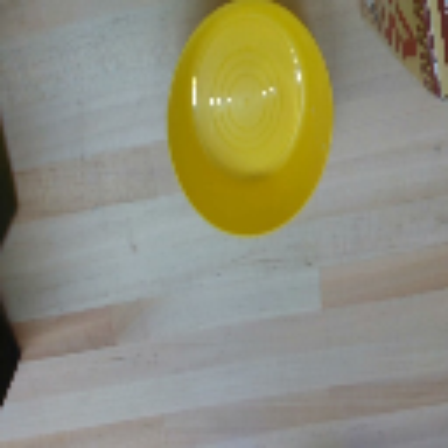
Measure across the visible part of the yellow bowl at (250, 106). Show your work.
Physical size ≈ 12.3 cm
Edge pixels: (169, 117), (330, 117)
Size in pixels = 330 - 169 = 161 px
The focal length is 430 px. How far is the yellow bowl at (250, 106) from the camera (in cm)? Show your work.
Distance from the camera = focal length × physical size / size in pixels = 430 × 12.3 / 161 = 32.9 cm
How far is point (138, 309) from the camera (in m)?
0.42
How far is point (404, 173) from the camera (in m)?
0.37
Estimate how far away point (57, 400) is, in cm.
45.4
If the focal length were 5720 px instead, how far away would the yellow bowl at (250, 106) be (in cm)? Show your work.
Distance from the camera = focal length × physical size / size in pixels = 5720 × 12.3 / 161 = 437.0 cm
